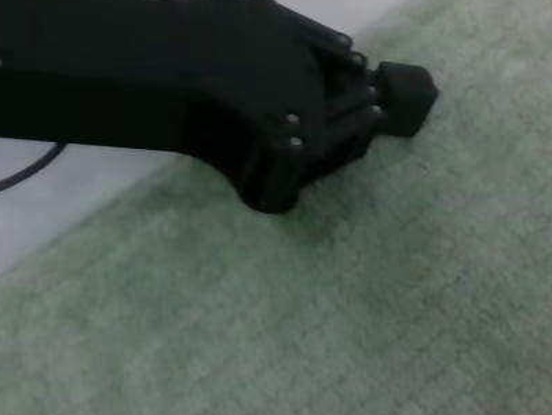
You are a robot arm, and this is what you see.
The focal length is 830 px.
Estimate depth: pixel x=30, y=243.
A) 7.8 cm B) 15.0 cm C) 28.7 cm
C

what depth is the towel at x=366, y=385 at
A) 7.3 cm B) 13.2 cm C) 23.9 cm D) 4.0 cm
C

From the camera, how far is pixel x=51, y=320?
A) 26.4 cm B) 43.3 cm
A

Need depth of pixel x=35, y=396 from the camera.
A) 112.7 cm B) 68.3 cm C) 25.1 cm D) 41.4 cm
C

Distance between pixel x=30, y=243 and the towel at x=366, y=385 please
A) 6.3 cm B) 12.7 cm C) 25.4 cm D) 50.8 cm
B

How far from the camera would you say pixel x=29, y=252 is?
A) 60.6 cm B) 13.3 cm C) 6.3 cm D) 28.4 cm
D

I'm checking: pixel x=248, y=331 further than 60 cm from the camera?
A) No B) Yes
A

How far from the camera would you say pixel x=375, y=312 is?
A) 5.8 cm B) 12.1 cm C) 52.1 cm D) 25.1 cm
D

